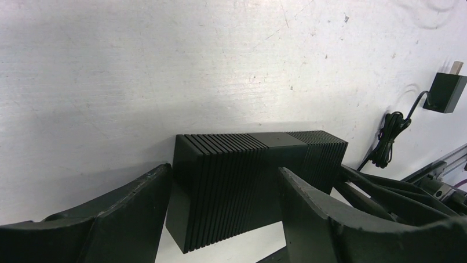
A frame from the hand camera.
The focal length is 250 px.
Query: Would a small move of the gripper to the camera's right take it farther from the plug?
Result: no
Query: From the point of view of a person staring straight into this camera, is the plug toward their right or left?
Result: left
